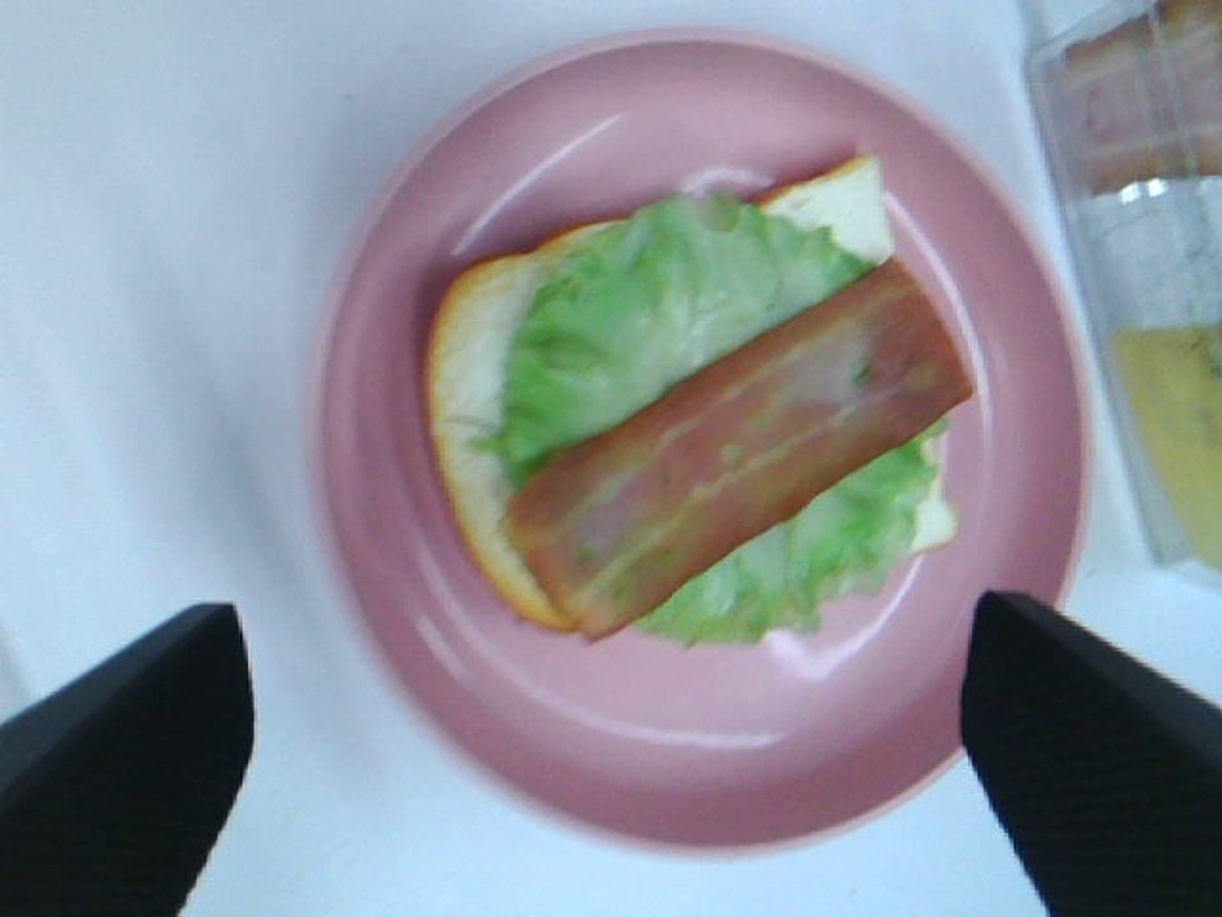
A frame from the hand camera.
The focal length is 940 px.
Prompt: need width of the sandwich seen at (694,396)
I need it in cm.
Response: About 13.1 centimetres.

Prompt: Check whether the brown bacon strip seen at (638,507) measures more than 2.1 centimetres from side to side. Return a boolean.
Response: true

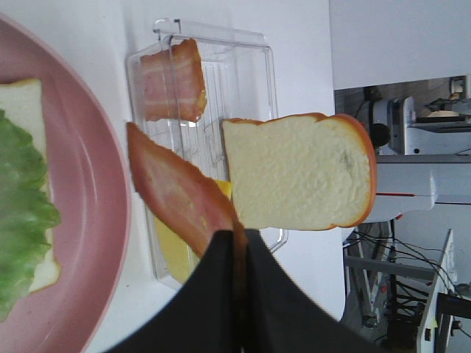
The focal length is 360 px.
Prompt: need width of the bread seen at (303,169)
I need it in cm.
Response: About 13.2 centimetres.

